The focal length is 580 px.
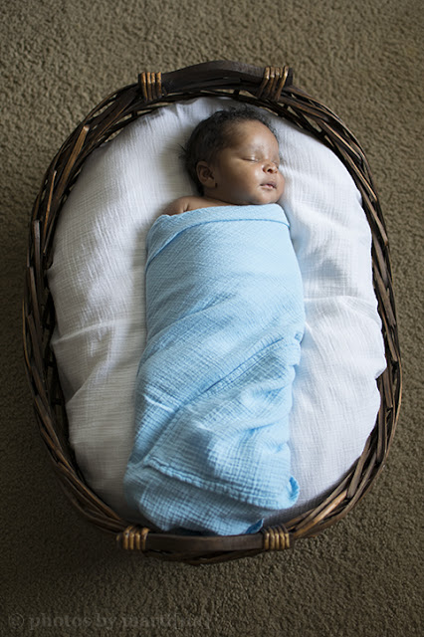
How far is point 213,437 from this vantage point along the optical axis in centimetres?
81

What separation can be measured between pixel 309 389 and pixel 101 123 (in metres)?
0.59

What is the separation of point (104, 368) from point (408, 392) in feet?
2.22

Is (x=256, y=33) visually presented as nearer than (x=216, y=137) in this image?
No

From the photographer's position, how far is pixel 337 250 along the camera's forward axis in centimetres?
103

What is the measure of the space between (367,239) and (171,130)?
430mm

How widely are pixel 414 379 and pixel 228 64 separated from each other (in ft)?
2.46

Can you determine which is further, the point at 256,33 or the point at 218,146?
the point at 256,33

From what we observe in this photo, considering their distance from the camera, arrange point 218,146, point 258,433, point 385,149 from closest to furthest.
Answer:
point 258,433, point 218,146, point 385,149

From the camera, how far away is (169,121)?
3.68 ft

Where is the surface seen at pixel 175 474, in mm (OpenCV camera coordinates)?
(-51, 220, 813)

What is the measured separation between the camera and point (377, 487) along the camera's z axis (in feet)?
3.92

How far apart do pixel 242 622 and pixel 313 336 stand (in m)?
0.58

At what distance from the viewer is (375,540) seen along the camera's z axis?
3.81 feet

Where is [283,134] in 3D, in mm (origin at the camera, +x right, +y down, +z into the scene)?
(140, -360, 1132)

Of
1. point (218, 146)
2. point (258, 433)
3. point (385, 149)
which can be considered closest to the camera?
point (258, 433)

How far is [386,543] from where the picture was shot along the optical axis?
116cm

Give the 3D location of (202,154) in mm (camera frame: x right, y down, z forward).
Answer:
(-18, -304, 1070)

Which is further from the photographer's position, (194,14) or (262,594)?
(194,14)

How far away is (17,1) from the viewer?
1.44m

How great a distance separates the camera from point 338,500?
0.89 metres

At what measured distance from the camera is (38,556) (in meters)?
1.11

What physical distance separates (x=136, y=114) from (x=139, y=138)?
65 mm
